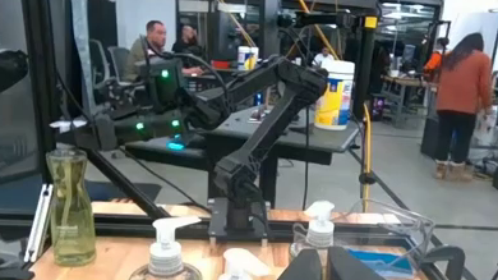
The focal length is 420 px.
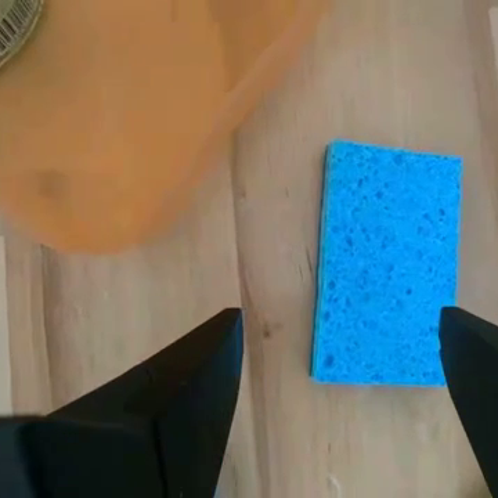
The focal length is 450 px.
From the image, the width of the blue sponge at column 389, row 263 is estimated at 6.3 cm.
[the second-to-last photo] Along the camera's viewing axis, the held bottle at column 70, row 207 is 70.8 cm out.
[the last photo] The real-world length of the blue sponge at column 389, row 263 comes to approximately 10.2 cm.
